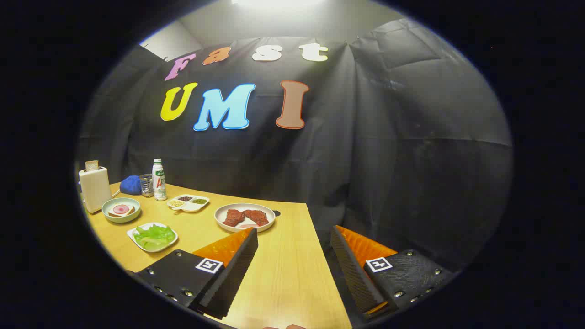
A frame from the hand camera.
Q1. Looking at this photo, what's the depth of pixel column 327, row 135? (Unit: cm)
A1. 72 cm

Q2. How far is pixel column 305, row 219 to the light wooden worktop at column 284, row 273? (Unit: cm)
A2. 30 cm

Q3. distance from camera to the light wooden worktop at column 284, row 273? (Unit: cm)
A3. 24 cm

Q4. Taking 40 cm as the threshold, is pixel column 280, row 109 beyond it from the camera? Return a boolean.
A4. true

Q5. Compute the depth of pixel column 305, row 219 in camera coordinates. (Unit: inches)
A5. 21 in

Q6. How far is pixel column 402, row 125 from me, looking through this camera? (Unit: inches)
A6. 20 in

